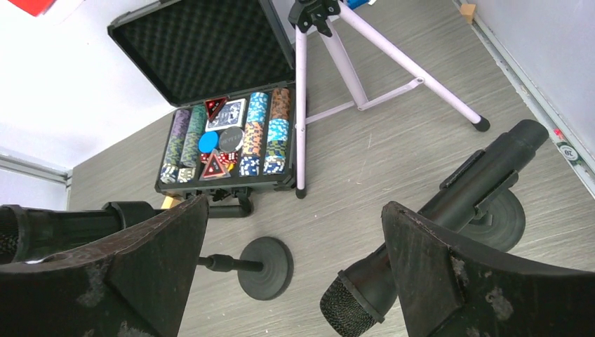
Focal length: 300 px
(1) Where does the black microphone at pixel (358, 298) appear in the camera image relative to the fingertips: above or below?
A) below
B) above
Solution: A)
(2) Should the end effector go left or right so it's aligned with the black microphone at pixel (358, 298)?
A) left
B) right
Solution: B)
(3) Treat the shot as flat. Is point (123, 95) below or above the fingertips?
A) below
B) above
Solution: B)
